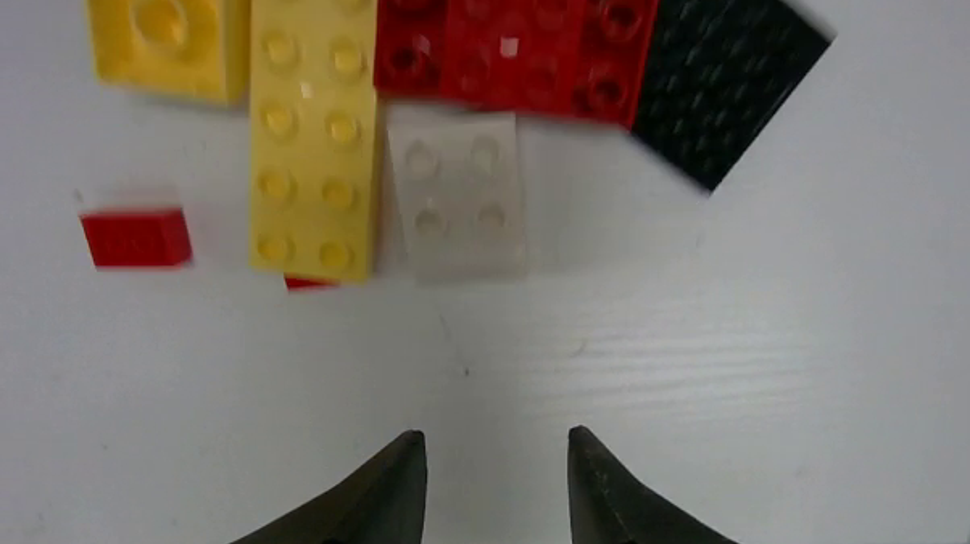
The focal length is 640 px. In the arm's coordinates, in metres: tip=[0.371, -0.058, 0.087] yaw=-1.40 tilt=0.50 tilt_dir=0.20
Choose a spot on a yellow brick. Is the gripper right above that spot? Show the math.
Yellow brick: at (313, 32)
Going straight down, the gripper lands at: (505, 354)
Gap right in the image ≈ -0.042 m
Gap up in the image ≈ 0.090 m
Image right, in the arm's axes = (cos(yaw), sin(yaw)) = (cos(-1.40), sin(-1.40)) = (0.170, -0.985)
Image up, in the arm's axes = (-sin(yaw), cos(yaw)) = (0.985, 0.170)
Move = gap right · image right + gap up · image up = -0.042 · (0.170, -0.985) + 0.090 · (0.985, 0.170) = (0.082, 0.057) m
Target = tip + move = (0.371, -0.058) + (0.082, 0.057) = (0.453, -0.001) m
Distance to move = √(0.082² + 0.057²) = 0.100 m
Lined up (within 0.02 m)? 0.100 ≥ 0.02, so no
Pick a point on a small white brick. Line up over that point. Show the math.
Small white brick: at (456, 163)
Going straight down, the gripper lands at: (505, 354)
Gap right in the image ≈ -0.010 m
Gap up in the image ≈ 0.060 m
Image right, in the arm's axes = (cos(yaw), sin(yaw)) = (cos(-1.40), sin(-1.40)) = (0.170, -0.985)
Image up, in the arm's axes = (-sin(yaw), cos(yaw)) = (0.985, 0.170)
Move = gap right · image right + gap up · image up = -0.010 · (0.170, -0.985) + 0.060 · (0.985, 0.170) = (0.057, 0.020) m
Target = tip + move = (0.371, -0.058) + (0.057, 0.020) = (0.428, -0.038) m
Distance to move = √(0.057² + 0.020²) = 0.060 m
Lined up before the move (within 0.02 m)? 0.060 ≥ 0.02, so no
